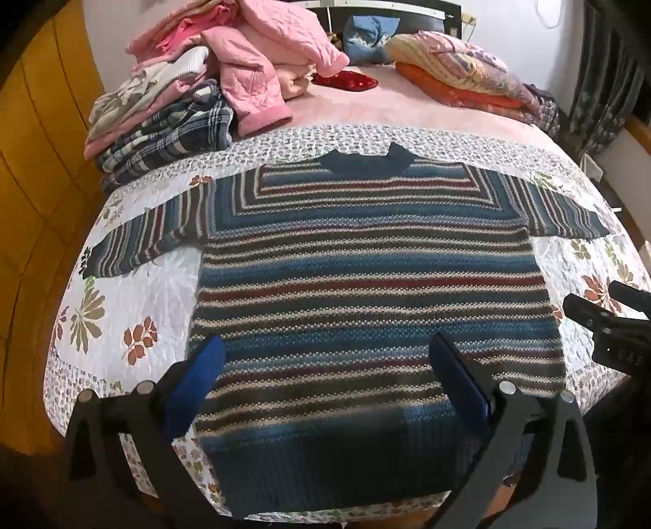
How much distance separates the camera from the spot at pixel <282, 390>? ~23.2 centimeters
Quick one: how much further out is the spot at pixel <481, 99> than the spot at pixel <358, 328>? ~36.7 centimeters
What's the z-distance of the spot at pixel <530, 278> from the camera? ~28.0 centimeters
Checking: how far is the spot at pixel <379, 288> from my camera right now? ~29.6 centimeters
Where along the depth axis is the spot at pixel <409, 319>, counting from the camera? ~27.4 centimeters
